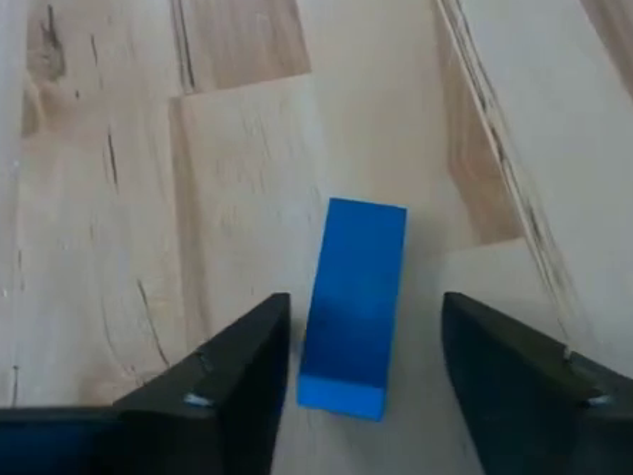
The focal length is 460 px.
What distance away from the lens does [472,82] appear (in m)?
0.131

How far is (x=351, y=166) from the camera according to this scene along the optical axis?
0.125 meters

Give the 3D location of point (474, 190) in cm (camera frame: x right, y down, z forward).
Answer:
(4.1, -1.2, 12.0)

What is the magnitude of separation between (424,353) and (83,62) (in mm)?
133

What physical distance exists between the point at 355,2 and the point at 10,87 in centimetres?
11.0

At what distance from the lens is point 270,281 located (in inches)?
4.57

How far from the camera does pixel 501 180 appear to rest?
12.0 cm

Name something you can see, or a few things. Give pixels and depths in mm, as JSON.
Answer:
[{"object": "small blue rectangular eraser", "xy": [352, 307], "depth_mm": 95}]

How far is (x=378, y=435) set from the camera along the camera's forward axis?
0.335ft

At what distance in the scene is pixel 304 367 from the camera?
91mm

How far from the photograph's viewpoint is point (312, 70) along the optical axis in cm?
13.7

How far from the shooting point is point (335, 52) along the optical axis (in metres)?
0.139

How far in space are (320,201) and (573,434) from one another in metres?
0.079

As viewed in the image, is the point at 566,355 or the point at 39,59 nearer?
the point at 566,355

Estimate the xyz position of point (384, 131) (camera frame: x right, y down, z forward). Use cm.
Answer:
(1.9, -2.9, 12.8)

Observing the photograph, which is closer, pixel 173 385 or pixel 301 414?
pixel 173 385

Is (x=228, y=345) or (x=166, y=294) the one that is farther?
(x=166, y=294)

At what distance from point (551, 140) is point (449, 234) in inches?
1.58
